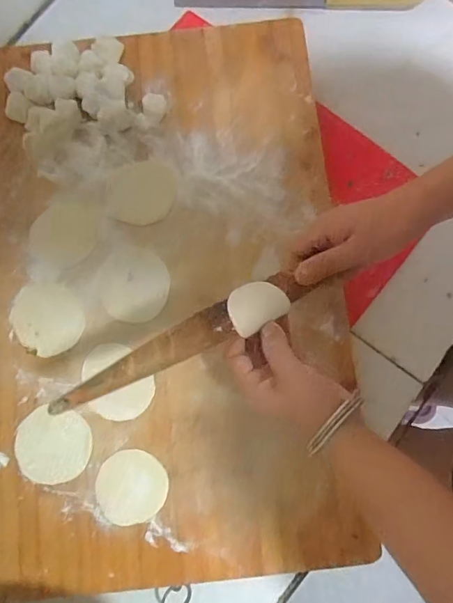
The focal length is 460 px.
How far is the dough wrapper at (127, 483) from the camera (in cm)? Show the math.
Edge pixels: (130, 449), (130, 526)
Actual span ≈ 7.2 cm
Apparent span = 526 − 449 = 77 px
Distance = focal length × actual span ÷ apparent span = 460 × 7.2 ÷ 77 = 43.0 cm
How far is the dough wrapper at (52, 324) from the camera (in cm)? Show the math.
Edge pixels: (9, 320), (86, 320)
Actual span ≈ 7.7 cm
Apparent span = 86 − 9 = 77 px
Distance = focal length × actual span ÷ apparent span = 460 × 7.7 ÷ 77 = 46.0 cm
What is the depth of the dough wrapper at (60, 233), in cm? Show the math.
Edge pixels: (29, 233), (100, 233)
Actual span ≈ 7.3 cm
Apparent span = 100 − 29 = 71 px
Distance = focal length × actual span ÷ apparent span = 460 × 7.3 ÷ 71 = 47.3 cm
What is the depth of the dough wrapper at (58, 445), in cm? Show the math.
Edge pixels: (46, 405), (47, 485)
Actual span ≈ 7.6 cm
Apparent span = √((47 − 46)² + (485 − 405)²) = 80 px
Distance = focal length × actual span ÷ apparent span = 460 × 7.6 ÷ 80 = 43.7 cm
